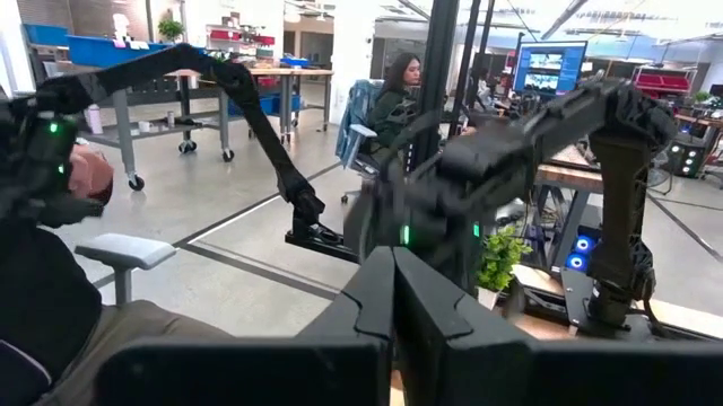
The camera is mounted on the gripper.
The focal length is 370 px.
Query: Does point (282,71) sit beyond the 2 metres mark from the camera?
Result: yes
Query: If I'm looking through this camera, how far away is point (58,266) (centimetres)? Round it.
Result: 62 centimetres.
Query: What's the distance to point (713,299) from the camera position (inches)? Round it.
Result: Around 92 inches.
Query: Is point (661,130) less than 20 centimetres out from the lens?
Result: no
